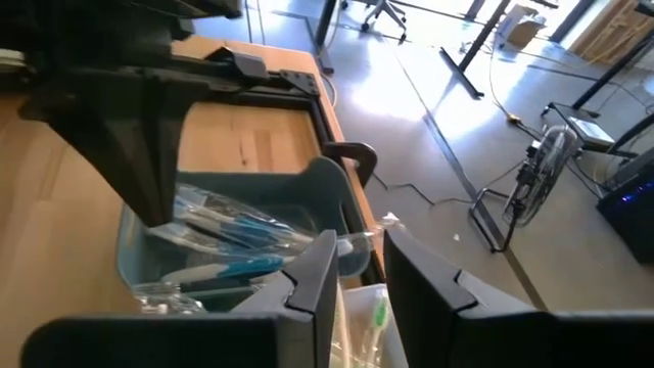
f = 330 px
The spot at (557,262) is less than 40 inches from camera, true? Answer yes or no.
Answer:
No.
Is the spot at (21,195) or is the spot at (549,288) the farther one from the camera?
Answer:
spot at (549,288)
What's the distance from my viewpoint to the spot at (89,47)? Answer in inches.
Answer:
5.5
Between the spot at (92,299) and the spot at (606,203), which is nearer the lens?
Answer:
spot at (92,299)
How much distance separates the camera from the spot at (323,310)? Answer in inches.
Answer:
2.8
